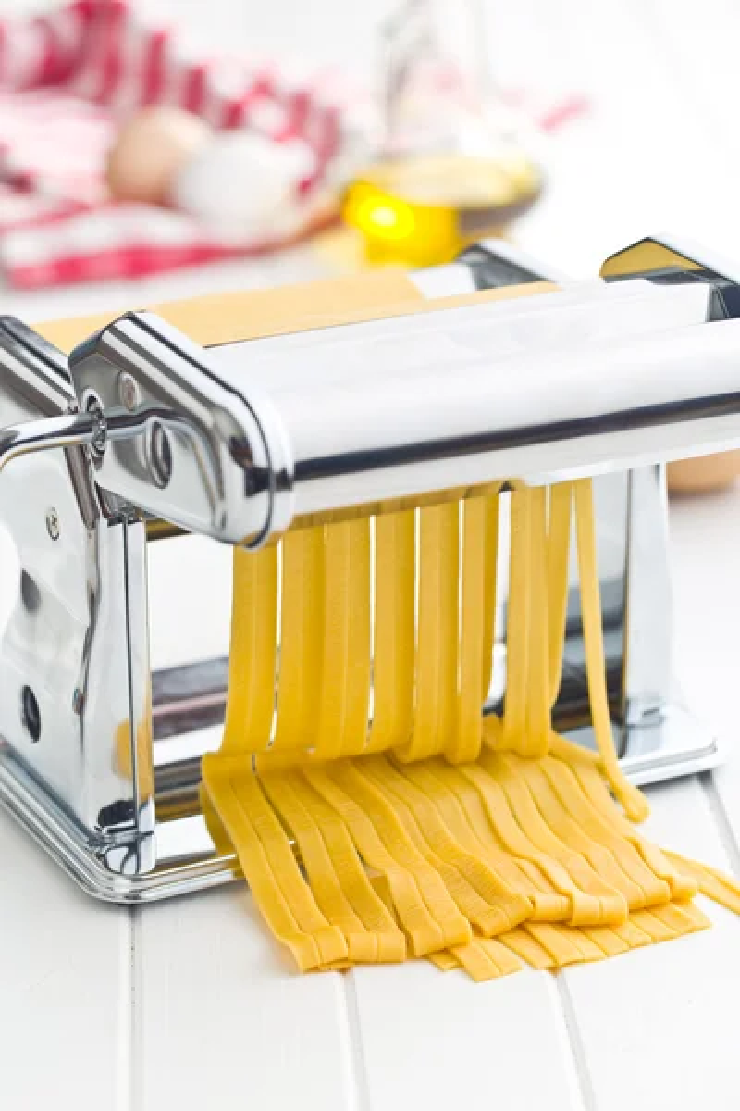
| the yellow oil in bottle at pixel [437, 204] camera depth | 118.0 cm |
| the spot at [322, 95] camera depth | 137.1 cm |
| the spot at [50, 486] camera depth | 86.6 cm |
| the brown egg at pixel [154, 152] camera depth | 128.1 cm |
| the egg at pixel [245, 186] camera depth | 126.9 cm |
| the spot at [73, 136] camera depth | 136.2 cm |
